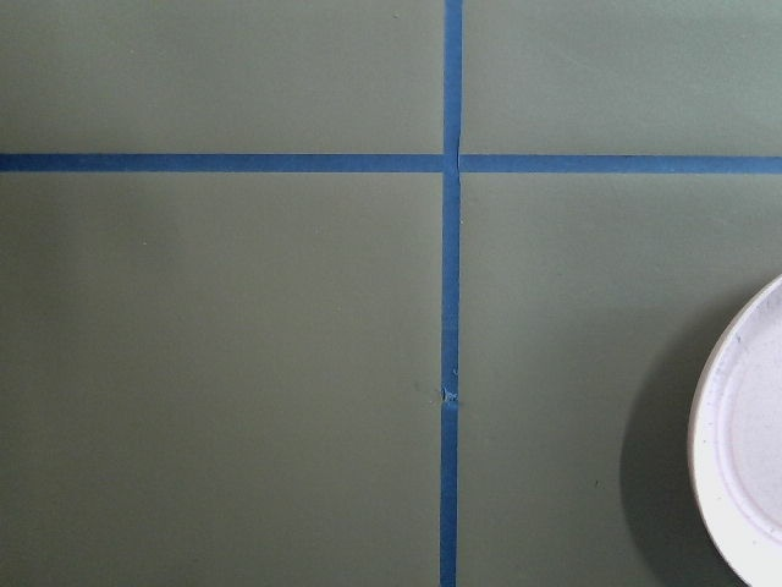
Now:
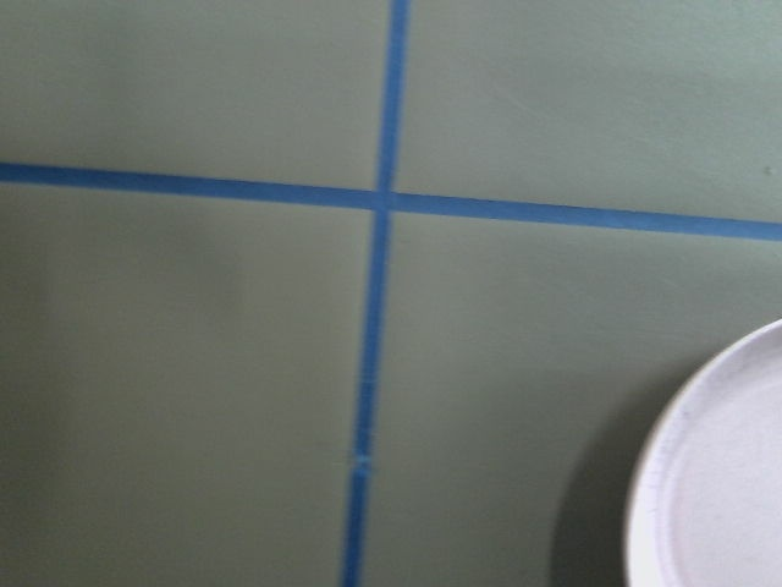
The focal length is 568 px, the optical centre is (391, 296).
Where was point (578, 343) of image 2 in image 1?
[637, 280]
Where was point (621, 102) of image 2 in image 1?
[670, 51]
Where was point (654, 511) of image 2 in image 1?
[711, 425]
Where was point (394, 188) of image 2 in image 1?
[460, 151]
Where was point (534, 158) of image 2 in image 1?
[590, 112]
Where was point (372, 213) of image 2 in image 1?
[441, 175]
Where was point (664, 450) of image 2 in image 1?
[719, 371]
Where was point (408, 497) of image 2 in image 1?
[491, 426]
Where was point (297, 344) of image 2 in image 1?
[384, 299]
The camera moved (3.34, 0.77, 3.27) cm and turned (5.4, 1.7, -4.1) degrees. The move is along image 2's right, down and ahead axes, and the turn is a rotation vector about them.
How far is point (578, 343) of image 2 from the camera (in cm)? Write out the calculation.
Match in image 1: (637, 280)
Lens distortion: small
With the camera's turn undone = (637, 280) rotated by (-5.4, -1.7, 4.1) degrees = (617, 350)
Shift in x = 617 − 578 = 39 px
Pixels from centre = 617 − 391 = 226 px
Depth = (focal length × move right − pixels from centre × move ahead) ÷ shift = (568 × 3.34 − 226 × 3.27) ÷ 39 = (1897.12 − 739.02) ÷ 39 = 1158.1 ÷ 39 = 29.7 cm
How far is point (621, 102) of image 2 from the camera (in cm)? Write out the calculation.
Match in image 1: (670, 51)
Lens distortion: small
With the camera's turn undone = (670, 51) rotated by (-5.4, -1.7, 4.1) degrees = (655, 134)
Shift in x = 655 − 621 = 34 px
Pixels from centre = 655 − 391 = 264 px
Depth = (focal length × move right − pixels from centre × move ahead) ÷ shift = (568 × 3.34 − 264 × 3.27) ÷ 34 = (1897.12 − 863.28) ÷ 34 = 1033.84 ÷ 34 = 30.4 cm
